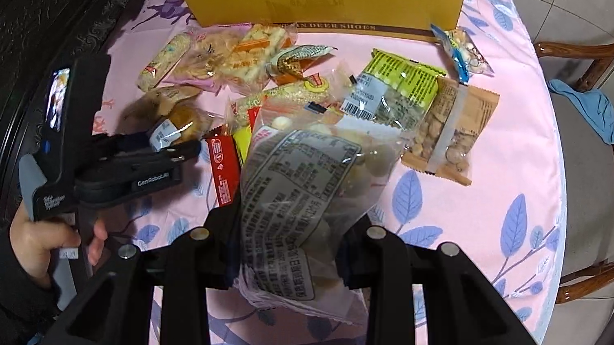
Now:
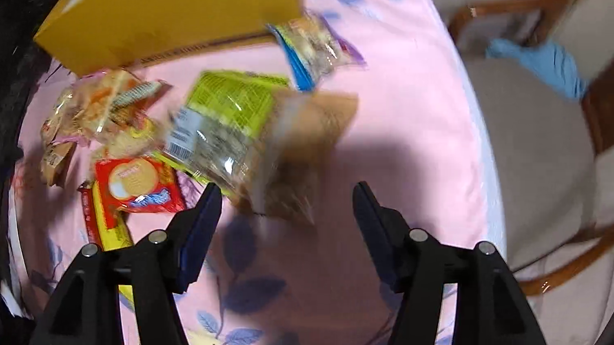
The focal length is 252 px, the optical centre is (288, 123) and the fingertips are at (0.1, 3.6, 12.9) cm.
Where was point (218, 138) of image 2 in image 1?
[401, 106]
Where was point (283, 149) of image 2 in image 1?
[460, 122]
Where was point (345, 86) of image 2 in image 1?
[485, 86]
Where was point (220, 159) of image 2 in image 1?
[403, 123]
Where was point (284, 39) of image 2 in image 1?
[451, 41]
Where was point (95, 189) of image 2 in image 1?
[241, 134]
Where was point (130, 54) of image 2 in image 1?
[290, 15]
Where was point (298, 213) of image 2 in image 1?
[463, 172]
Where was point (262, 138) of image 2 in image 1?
[441, 112]
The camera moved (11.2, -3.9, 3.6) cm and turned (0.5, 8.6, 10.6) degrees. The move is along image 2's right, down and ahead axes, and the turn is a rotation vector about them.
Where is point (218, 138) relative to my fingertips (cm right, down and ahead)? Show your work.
Same point in image 1: (401, 106)
Lens distortion: too large to triangulate
Estimated depth ≈ 17.6 cm
Right of the camera ≈ -5.1 cm
Down from the camera ≈ 1.1 cm
Offset = (right, down, depth) − fingertips = (-5.1, 1.1, 17.6) − (0.1, 3.6, 12.9) = (-5.2, -2.5, 4.7) cm
Between the fingers? no
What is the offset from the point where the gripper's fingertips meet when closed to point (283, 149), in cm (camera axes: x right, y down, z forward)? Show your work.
Same point in image 1: (460, 122)
Lens distortion: too large to triangulate
Estimated depth ≈ 15.2 cm
Right of the camera = (x − centre x) × depth / focal length = (283 − 288) × 15.2 / 252 = -0.3 cm
Down from the camera = (y − centre y) × depth / focal length = (149 − 123) × 15.2 / 252 = 1.6 cm
Offset = (right, down, depth) − fingertips = (-0.3, 1.6, 15.2) − (0.1, 3.6, 12.9) = (-0.4, -2.0, 2.3) cm
Between the fingers? no
